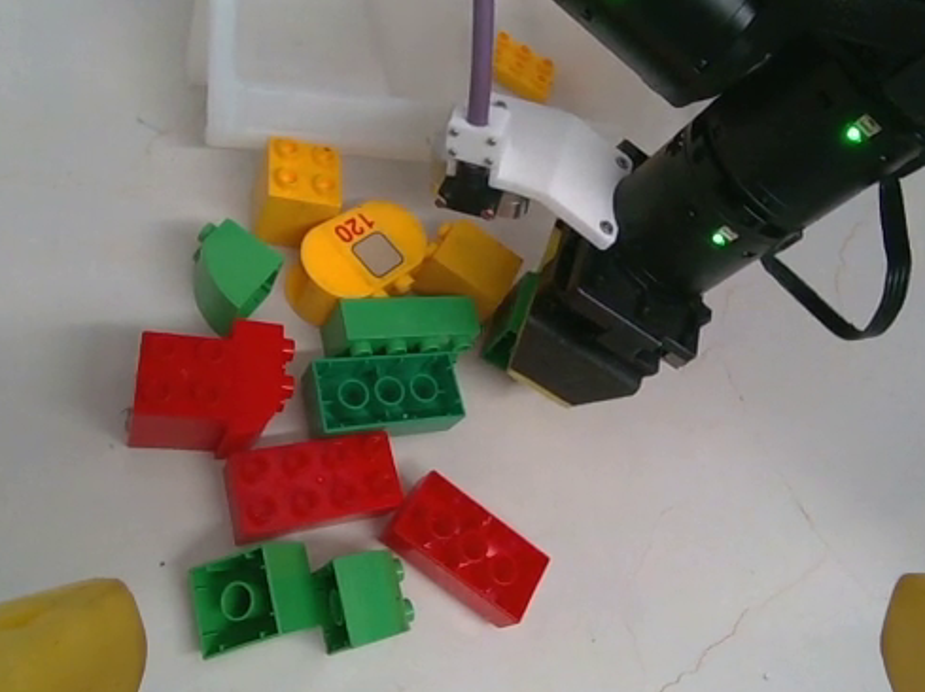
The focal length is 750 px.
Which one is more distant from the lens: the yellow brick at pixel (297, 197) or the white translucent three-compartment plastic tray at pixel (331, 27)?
The white translucent three-compartment plastic tray is farther.
